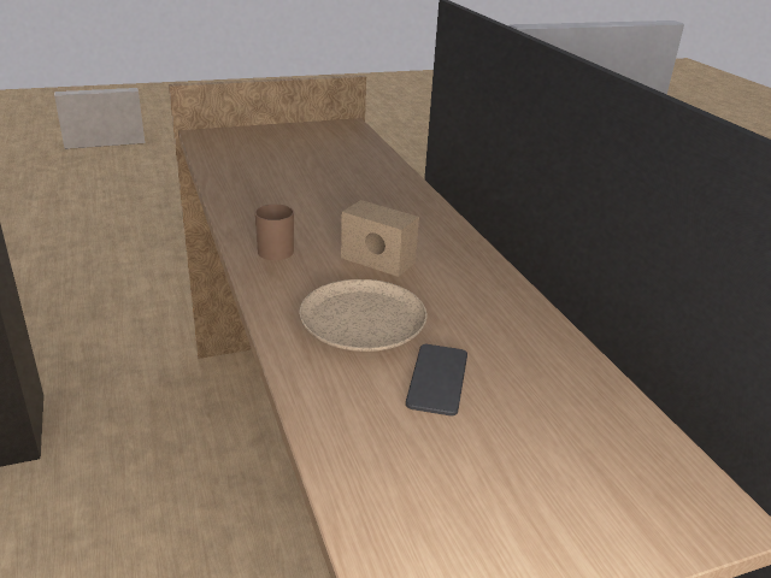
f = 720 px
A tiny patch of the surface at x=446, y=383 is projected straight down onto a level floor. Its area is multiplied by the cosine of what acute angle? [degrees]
0 deg
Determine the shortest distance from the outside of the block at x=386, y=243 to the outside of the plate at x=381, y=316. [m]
0.06 metres
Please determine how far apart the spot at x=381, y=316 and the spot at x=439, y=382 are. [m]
0.19 metres
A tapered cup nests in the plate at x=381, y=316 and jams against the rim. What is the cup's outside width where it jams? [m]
0.20 metres
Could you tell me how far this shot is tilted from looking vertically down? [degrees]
59 deg
